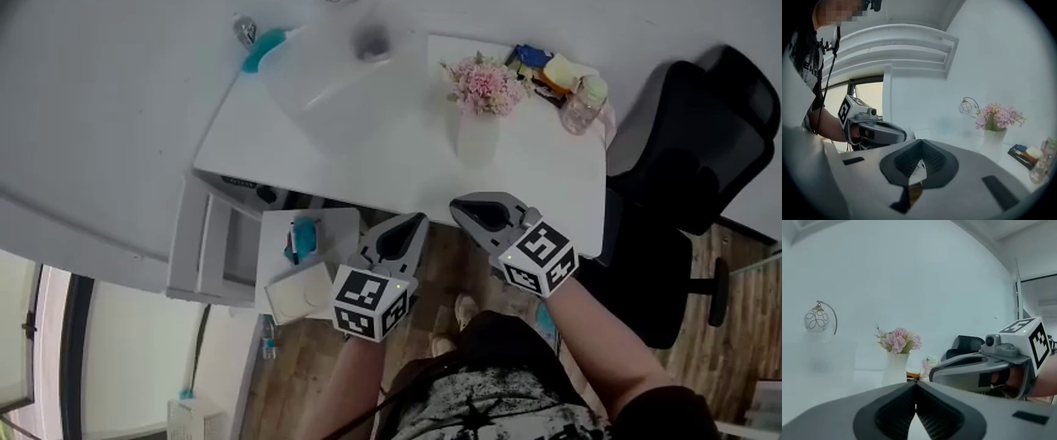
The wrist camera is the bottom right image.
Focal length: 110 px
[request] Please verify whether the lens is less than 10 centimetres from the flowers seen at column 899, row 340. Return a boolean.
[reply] False
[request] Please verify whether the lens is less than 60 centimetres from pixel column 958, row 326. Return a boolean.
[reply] False
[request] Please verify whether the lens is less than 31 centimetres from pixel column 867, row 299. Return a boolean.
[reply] False
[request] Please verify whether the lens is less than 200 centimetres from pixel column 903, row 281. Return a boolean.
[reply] True
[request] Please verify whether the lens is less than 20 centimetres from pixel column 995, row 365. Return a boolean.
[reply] True
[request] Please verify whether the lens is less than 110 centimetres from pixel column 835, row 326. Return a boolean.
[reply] True
